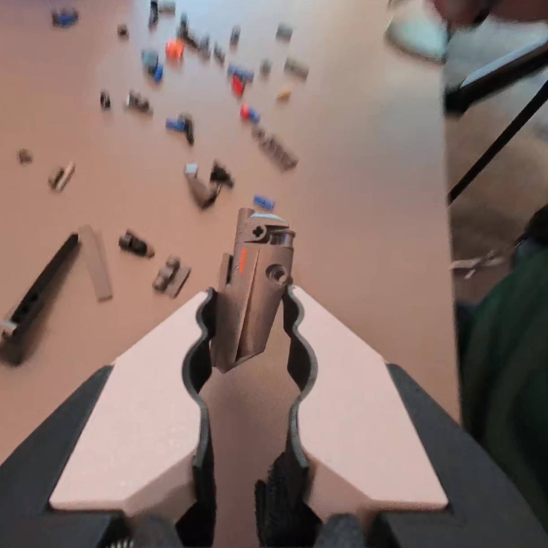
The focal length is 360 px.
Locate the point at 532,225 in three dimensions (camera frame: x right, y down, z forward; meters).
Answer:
(0.233, -0.038, 0.355)

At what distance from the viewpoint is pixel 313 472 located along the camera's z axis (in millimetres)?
64

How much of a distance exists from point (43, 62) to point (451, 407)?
394mm

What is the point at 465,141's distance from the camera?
71.27 inches

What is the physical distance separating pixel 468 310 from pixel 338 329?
348mm

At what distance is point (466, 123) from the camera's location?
188.8cm

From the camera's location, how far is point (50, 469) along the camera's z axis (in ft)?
0.20

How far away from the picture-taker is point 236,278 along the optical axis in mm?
148

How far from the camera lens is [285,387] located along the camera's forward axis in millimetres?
203

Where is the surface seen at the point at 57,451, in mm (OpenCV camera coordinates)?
(-43, 35, 63)

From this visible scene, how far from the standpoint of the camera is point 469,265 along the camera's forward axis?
63.3 cm

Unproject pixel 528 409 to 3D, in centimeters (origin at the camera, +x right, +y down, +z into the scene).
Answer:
(15.1, 8.4, 21.5)

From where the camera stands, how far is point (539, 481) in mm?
198

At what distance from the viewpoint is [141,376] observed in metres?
0.09
